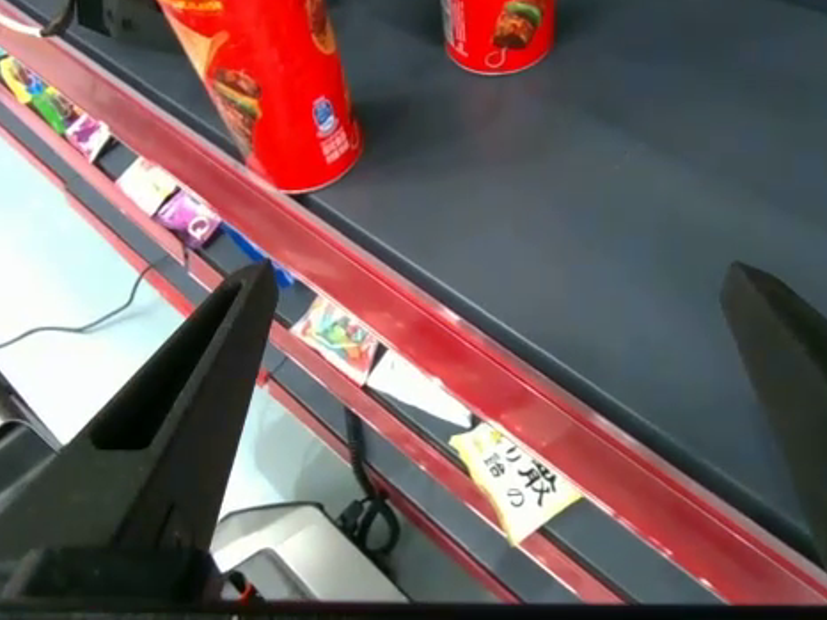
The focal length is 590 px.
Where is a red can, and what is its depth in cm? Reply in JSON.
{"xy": [251, 25], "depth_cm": 22.3}
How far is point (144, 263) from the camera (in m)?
1.327
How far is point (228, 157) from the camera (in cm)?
33.4
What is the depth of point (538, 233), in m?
0.275
